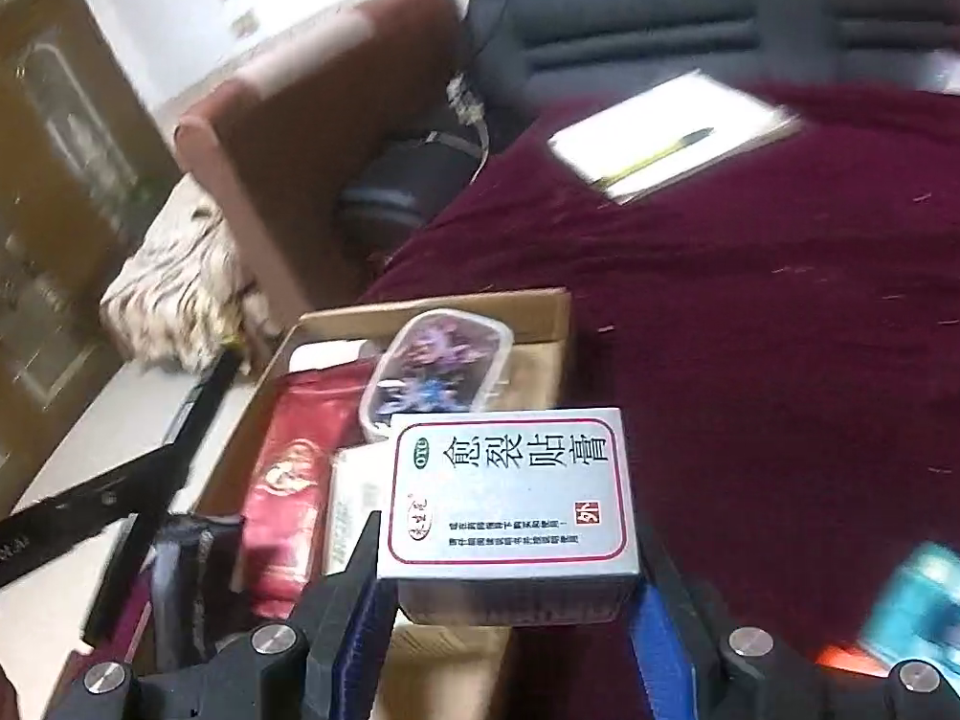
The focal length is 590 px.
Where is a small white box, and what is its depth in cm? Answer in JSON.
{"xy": [512, 524], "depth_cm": 9.9}
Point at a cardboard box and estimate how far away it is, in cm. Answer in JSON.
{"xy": [443, 705], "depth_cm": 22.8}
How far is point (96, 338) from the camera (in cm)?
254.5
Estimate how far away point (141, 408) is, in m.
2.20
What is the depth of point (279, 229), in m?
1.29
